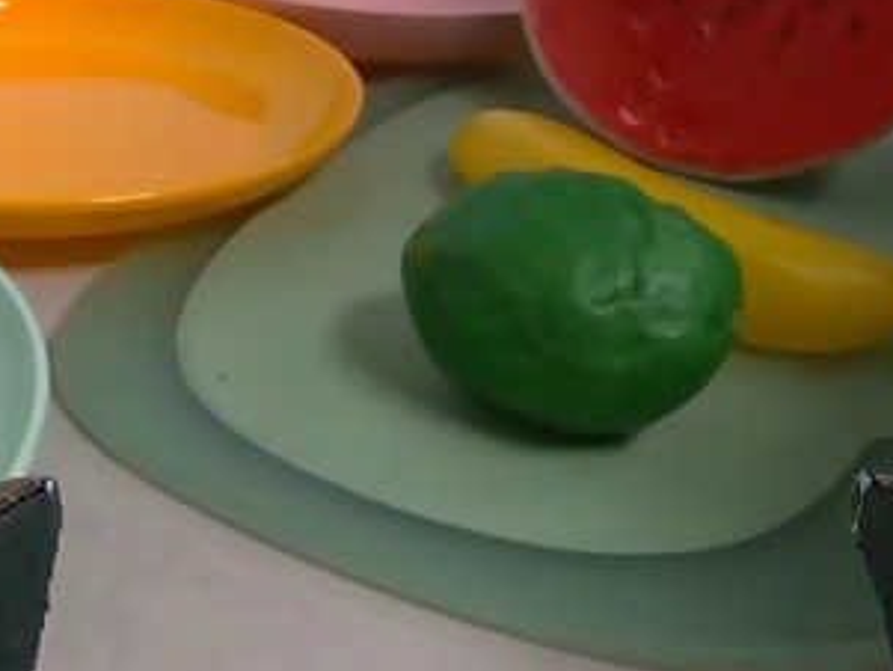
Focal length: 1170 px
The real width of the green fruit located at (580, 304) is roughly 0.07 meters.
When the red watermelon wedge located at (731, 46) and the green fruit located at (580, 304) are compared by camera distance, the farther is the red watermelon wedge.
